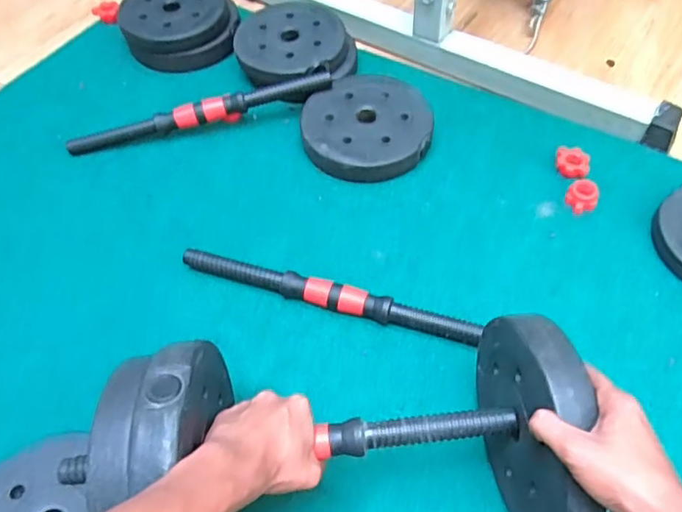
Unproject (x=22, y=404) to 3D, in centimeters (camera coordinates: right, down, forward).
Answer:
(-35.3, 16.4, 65.3)

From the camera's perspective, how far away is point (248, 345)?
2.191 feet

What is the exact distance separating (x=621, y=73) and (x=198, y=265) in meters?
0.751

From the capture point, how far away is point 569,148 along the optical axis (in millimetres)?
793

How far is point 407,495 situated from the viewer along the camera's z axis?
564 mm

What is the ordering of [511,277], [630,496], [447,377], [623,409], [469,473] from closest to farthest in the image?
1. [630,496]
2. [623,409]
3. [469,473]
4. [447,377]
5. [511,277]

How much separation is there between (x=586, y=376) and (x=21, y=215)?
0.767 meters

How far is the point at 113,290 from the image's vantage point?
0.742 metres

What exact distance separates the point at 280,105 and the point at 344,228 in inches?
10.56

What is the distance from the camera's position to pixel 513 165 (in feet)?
2.647

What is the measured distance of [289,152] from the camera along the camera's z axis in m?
0.846

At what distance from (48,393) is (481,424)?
0.483 metres

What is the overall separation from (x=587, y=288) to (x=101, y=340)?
591 mm

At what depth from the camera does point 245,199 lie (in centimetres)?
80.7

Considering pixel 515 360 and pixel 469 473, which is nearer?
pixel 515 360

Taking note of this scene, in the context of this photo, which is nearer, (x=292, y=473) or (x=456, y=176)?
(x=292, y=473)

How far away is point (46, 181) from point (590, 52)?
90.0cm

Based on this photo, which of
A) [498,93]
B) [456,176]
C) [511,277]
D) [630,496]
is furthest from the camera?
[498,93]

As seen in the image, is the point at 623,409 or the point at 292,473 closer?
the point at 623,409

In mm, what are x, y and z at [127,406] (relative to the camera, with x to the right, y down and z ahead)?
(-160, 113, 438)

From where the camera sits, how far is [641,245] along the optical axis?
0.721m

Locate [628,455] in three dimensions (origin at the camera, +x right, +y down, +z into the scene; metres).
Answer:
(0.188, 0.131, 0.367)

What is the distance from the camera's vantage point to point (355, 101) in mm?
849
